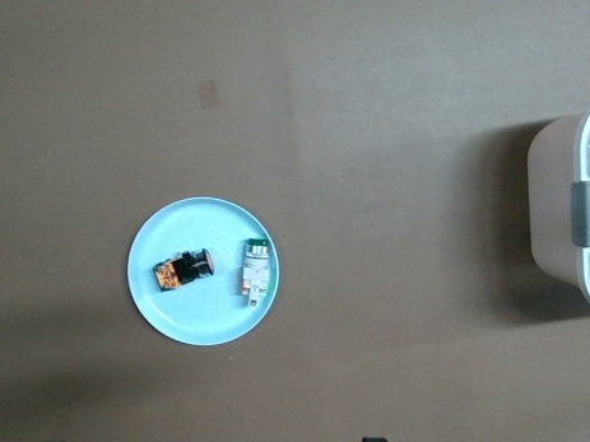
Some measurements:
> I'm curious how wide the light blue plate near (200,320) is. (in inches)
About 7.4 in
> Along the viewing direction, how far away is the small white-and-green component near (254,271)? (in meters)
About 0.589 m
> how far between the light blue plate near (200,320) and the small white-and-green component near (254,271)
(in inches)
About 3.9 in
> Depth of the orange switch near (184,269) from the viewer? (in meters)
About 0.591 m
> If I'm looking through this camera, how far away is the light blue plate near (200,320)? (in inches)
About 24.7 in
